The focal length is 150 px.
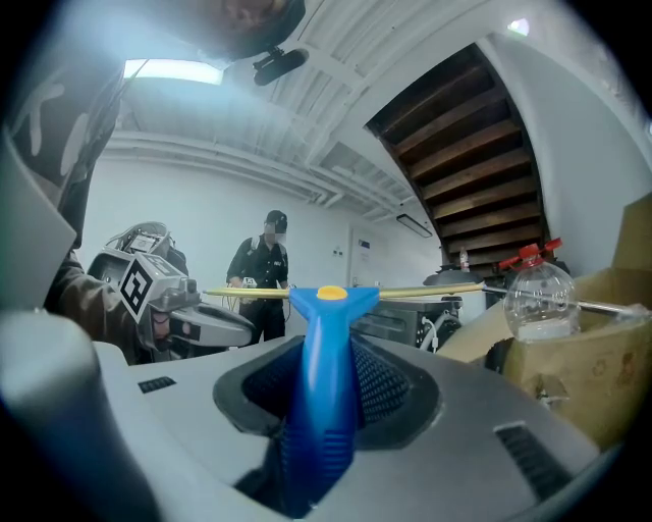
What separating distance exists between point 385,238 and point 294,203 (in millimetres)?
1961

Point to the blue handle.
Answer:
(326, 357)

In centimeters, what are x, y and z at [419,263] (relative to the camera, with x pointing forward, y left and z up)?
(362.4, -237.0, -11.6)

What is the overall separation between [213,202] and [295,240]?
1222 mm

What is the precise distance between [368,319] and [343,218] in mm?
2190

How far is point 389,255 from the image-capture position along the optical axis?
3.079 metres

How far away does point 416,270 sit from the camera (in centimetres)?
350.5

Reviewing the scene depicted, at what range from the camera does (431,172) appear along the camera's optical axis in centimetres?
129.2

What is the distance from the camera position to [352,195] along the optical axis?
7.365 ft

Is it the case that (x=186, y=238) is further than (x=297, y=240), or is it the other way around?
(x=297, y=240)

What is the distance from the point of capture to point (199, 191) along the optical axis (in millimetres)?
1560

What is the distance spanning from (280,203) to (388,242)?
2264 mm

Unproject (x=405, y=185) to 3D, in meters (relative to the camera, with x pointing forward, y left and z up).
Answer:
(1.891, -1.097, 1.032)

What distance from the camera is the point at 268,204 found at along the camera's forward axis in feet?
6.613

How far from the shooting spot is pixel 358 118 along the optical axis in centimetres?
110.6

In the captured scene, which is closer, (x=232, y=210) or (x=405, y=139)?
(x=405, y=139)

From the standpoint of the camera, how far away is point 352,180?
1.953 m

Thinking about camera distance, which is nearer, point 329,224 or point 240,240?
point 240,240
